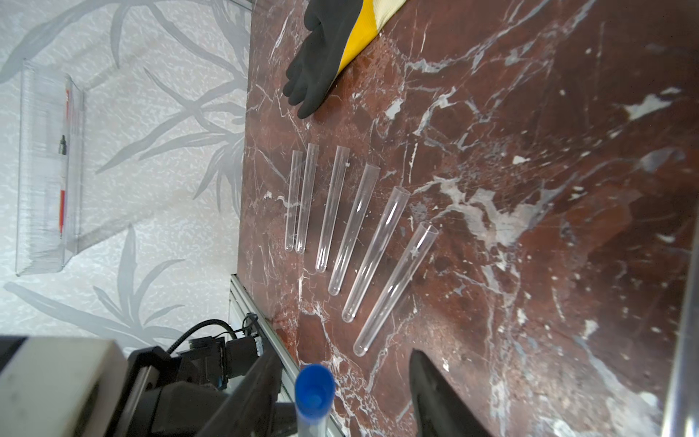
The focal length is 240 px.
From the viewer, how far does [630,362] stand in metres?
0.112

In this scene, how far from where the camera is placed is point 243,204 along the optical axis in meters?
0.654

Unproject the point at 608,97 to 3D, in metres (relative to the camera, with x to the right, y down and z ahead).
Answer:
(0.130, -0.055, 0.119)

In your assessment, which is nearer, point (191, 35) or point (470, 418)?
point (470, 418)

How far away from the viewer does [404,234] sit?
217mm

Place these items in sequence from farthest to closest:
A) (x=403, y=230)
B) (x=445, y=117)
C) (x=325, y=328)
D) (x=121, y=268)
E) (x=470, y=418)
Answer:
(x=121, y=268)
(x=325, y=328)
(x=403, y=230)
(x=445, y=117)
(x=470, y=418)

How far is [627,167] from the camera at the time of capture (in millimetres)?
114

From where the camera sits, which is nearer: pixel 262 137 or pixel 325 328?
pixel 325 328

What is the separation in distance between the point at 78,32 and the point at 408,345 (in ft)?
2.686

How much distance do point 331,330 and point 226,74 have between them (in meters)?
0.683

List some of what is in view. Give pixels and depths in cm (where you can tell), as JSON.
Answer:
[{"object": "blue stopper", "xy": [314, 379]}, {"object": "table", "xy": [548, 170], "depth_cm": 13.7}]

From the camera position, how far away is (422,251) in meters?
0.200

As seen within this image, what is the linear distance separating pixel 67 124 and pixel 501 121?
683 millimetres

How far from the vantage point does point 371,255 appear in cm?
25.1

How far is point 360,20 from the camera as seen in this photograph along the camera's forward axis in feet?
0.804

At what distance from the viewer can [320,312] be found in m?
0.329

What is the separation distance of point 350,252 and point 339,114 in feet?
0.513

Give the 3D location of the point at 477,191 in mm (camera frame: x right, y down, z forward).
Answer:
(93, -18, 168)
